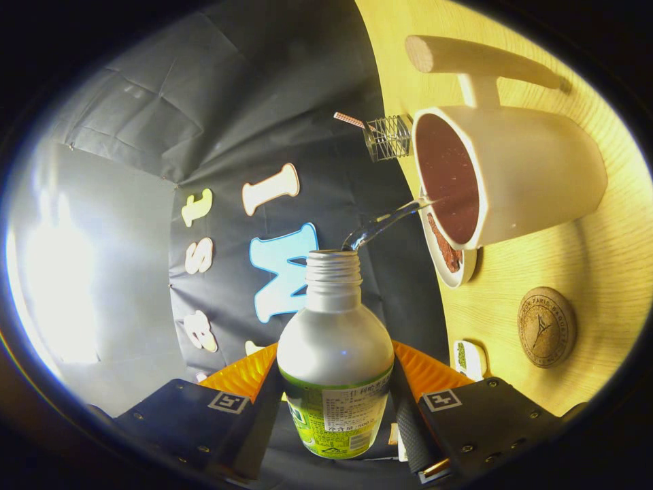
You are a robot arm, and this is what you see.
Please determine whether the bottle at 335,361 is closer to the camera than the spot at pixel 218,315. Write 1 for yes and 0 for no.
1
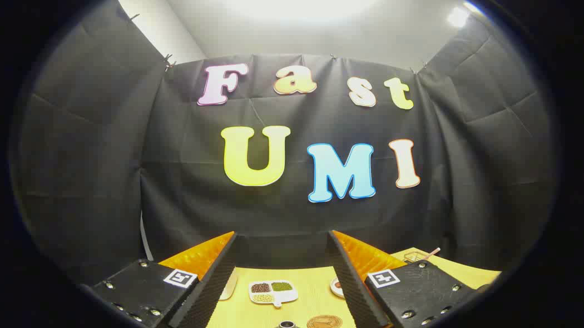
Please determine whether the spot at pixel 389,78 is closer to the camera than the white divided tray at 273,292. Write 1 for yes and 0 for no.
0
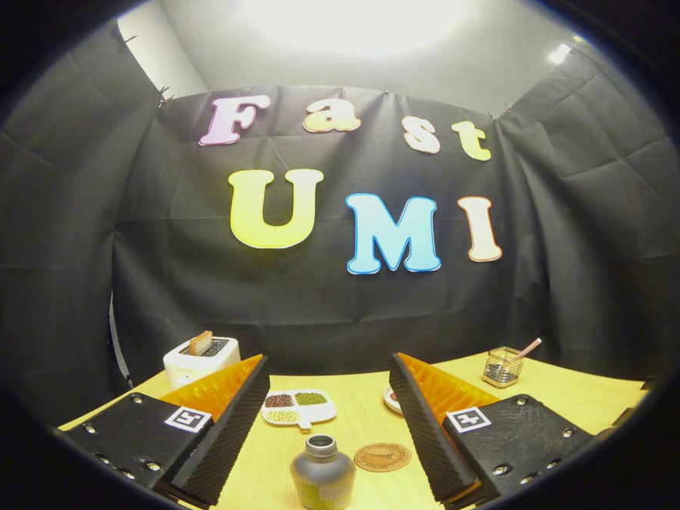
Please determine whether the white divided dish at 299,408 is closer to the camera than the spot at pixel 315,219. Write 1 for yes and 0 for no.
1
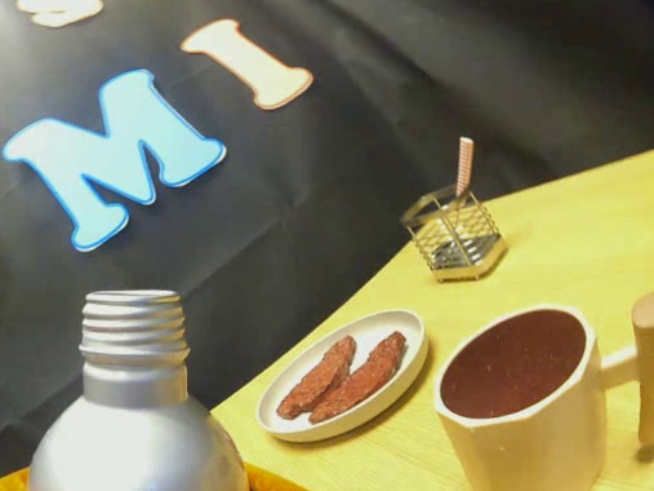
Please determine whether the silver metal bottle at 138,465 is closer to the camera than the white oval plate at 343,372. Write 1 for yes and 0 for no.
1
